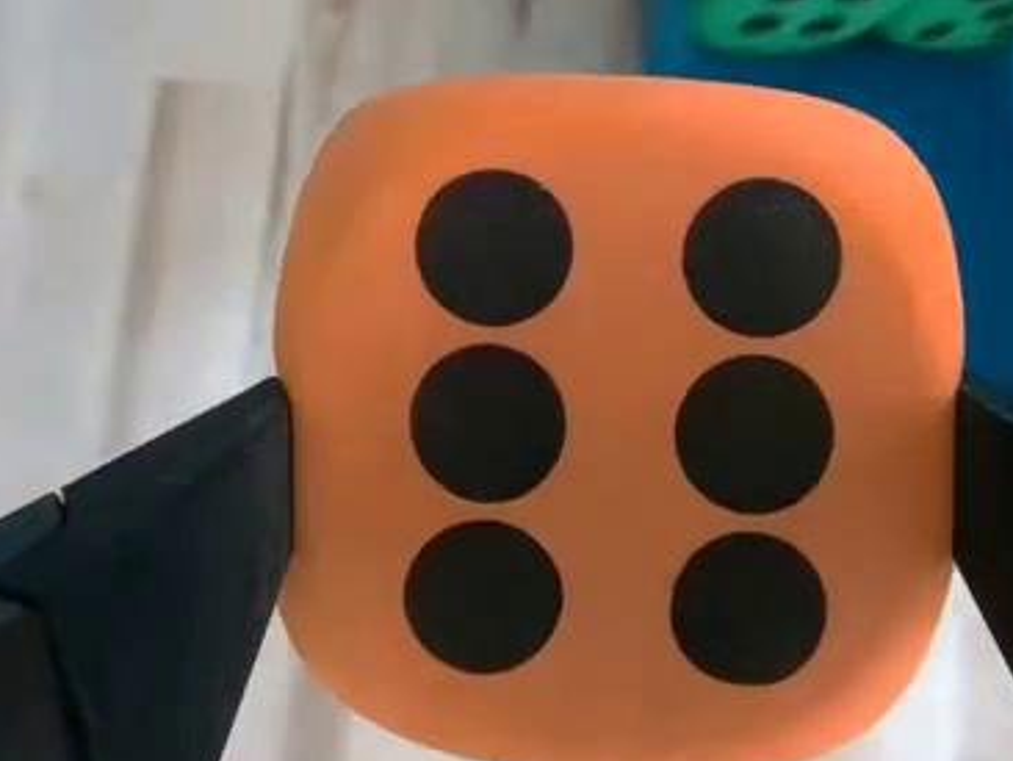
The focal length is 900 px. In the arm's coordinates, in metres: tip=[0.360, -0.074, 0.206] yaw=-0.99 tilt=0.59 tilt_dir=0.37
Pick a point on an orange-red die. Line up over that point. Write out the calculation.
Orange-red die: at (624, 338)
Where the gripper would land: (635, 421)
Offset right in the picture ≈ -0.004 m
Offset up in the picture ≈ 0.008 m
Picture right, in the arm's axes = (cos(yaw), sin(yaw)) = (cos(-0.99), sin(-0.99)) = (0.549, -0.836)
Picture up, in the arm's axes = (-sin(yaw), cos(yaw)) = (0.836, 0.549)
Move = offset right × picture right + offset up × picture up = -0.004 × (0.549, -0.836) + 0.008 × (0.836, 0.549) = (0.004, 0.008) m
Goal = tip + move = (0.360, -0.074) + (0.004, 0.008) = (0.364, -0.066) m
Distance to move = √(0.004² + 0.008²) = 0.009 m
Lined up before the move (within 0.02 m)? 0.009 < 0.02, so yes
